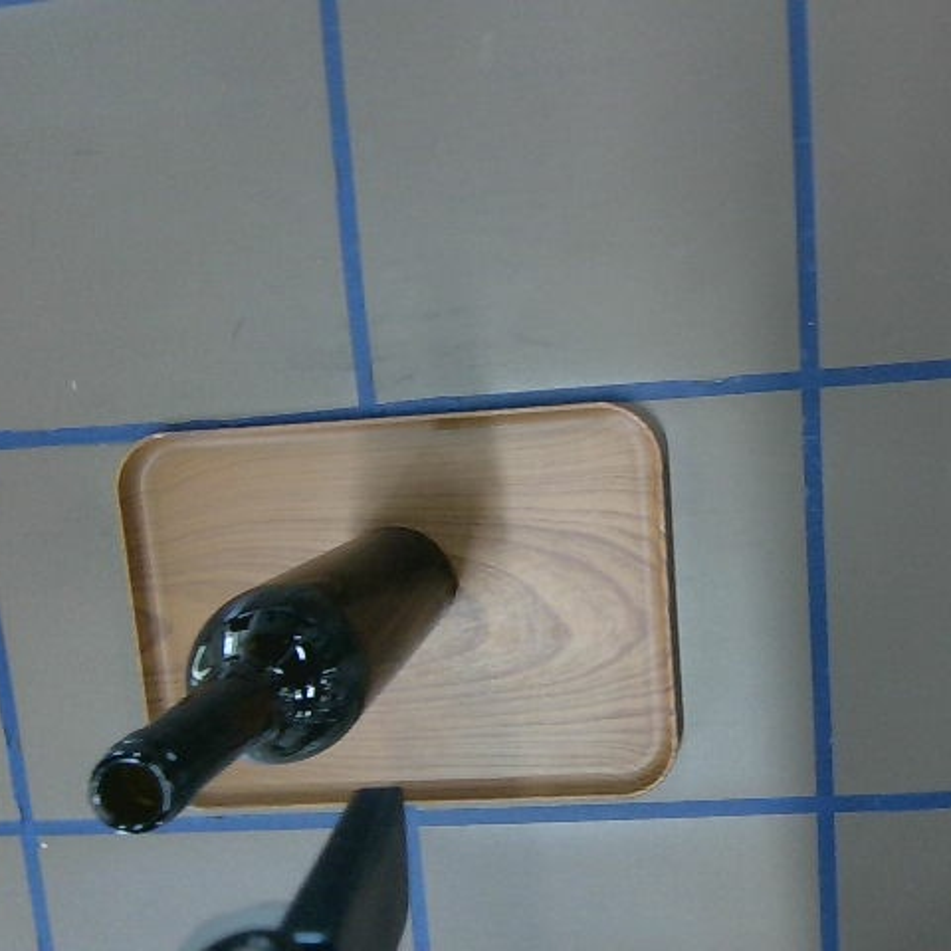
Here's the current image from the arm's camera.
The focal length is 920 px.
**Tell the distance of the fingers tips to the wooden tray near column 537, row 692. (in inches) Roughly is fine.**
Approximately 15 inches.

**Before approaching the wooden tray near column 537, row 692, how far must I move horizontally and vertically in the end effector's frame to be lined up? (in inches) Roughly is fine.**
2 inches left, 4 inches down.

